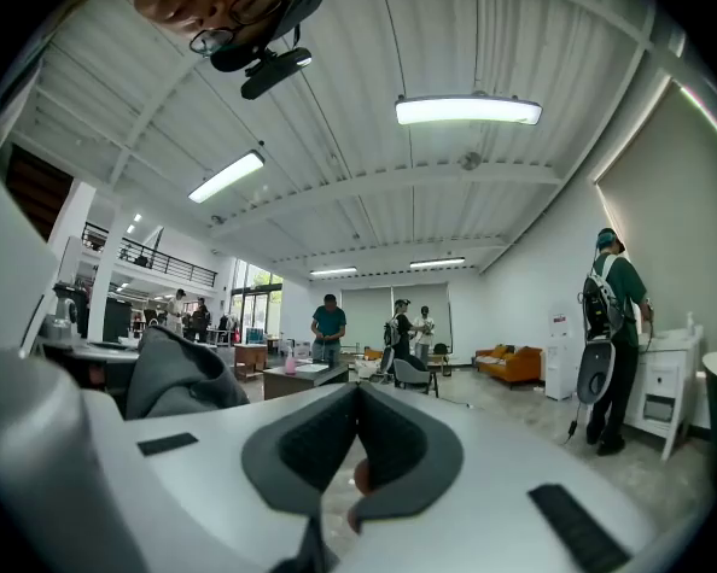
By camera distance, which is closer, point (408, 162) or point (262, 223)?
point (408, 162)

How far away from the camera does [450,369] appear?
4.398m

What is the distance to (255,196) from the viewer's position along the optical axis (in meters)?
2.356

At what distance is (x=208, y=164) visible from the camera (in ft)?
5.387

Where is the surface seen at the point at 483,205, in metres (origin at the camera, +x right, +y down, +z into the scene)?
(2.000, -1.319, 2.481)

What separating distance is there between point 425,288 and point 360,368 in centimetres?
315.8

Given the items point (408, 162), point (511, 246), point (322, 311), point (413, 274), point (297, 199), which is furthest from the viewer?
point (413, 274)

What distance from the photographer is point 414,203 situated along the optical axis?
262.4cm

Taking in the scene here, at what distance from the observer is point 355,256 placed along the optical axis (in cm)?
429.9

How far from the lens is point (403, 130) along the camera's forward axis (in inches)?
59.09

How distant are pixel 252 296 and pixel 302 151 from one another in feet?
18.402

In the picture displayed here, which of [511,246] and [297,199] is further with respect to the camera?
[511,246]

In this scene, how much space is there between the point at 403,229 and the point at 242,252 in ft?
11.733

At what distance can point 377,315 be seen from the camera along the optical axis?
5786mm

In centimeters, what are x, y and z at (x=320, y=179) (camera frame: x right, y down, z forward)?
(-49.0, -139.6, 216.3)

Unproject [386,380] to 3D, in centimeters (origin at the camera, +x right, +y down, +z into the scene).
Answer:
(65.5, 216.4, 386.8)

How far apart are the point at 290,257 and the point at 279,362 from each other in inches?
121.14

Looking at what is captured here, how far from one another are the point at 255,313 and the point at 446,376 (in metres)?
6.294

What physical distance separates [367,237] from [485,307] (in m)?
4.243

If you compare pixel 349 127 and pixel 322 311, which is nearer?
pixel 349 127

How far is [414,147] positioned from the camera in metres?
1.688

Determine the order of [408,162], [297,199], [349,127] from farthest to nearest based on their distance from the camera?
1. [297,199]
2. [408,162]
3. [349,127]

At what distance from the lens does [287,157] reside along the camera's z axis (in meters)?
1.786
